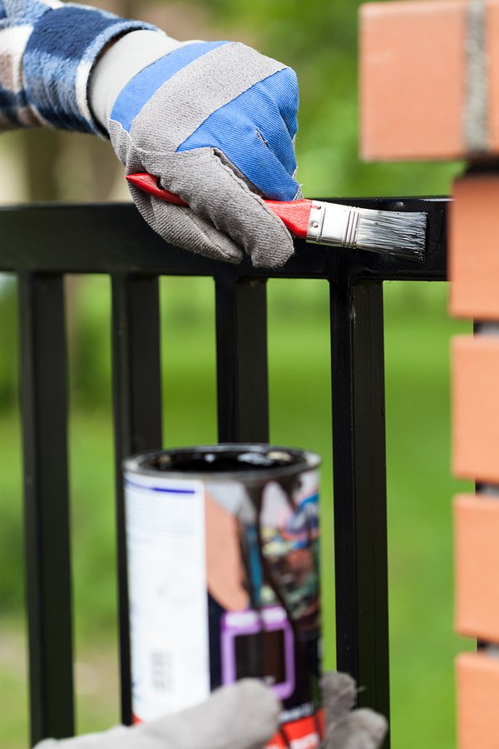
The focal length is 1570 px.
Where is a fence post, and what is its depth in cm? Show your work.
Pixel: (46, 503)
Endpoints: (39, 276), (52, 736)
Size in the image = sqrt((52 - 39)^2 + (736 - 276)^2) = 460 px
Actual size: about 35.0 cm
Depth = focal length * actual size / size in the image = 1570 * 35.0 / 460 = 119.5 cm
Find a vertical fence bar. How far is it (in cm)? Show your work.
Pixel: (361, 488)
Endpoints: (354, 285), (387, 744)
Size in the image = sqrt((387 - 354)^2 + (744 - 285)^2) = 460 px
Actual size: about 29.4 cm
Depth = focal length * actual size / size in the image = 1570 * 29.4 / 460 = 100.3 cm
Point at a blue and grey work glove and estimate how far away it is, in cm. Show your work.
Pixel: (205, 141)
Endpoints: (137, 32), (282, 264)
Size in the image = sqrt((282 - 137)^2 + (264 - 32)^2) = 274 px
Actual size: about 16.5 cm
Depth = focal length * actual size / size in the image = 1570 * 16.5 / 274 = 94.5 cm
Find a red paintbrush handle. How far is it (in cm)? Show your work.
Pixel: (279, 208)
Endpoints: (126, 178), (308, 218)
Size in the image = sqrt((308 - 126)^2 + (218 - 178)^2) = 186 px
Actual size: about 11.4 cm
Depth = focal length * actual size / size in the image = 1570 * 11.4 / 186 = 96.2 cm
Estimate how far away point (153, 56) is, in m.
0.981
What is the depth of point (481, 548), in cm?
78.8
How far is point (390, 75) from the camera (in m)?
0.749
